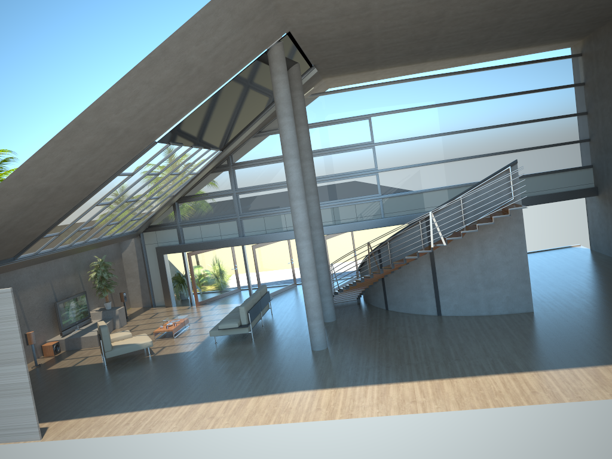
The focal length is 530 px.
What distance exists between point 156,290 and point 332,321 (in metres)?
8.63

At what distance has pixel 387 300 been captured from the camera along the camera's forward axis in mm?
14660

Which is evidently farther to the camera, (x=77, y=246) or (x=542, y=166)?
(x=542, y=166)

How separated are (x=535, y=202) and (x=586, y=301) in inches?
219

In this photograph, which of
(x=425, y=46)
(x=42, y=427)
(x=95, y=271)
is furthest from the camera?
(x=95, y=271)

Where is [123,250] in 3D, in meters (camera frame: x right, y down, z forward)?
(-7.03, 0.82, 20.40)

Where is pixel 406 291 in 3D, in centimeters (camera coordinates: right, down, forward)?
(265, 164, 1401)

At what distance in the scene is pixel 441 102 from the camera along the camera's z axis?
17623mm

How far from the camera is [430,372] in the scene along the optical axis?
9888 millimetres

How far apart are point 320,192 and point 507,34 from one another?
7.38m

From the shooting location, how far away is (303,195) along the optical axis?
39.0 feet

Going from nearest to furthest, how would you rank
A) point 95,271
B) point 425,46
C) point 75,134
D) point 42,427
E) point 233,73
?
1. point 75,134
2. point 42,427
3. point 233,73
4. point 425,46
5. point 95,271

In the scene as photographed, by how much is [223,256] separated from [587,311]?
41.3 ft

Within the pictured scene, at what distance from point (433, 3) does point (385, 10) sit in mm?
1018

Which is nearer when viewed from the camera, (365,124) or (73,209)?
(73,209)

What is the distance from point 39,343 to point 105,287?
2.92 meters

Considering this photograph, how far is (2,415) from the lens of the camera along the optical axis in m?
9.44

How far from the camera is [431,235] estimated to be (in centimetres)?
1186

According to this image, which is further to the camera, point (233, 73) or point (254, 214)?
point (254, 214)

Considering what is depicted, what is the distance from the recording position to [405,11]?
11.3m

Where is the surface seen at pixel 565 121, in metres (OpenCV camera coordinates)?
(8.67, -3.63, 17.74)

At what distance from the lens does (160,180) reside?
1529cm

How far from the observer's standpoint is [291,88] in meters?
13.9
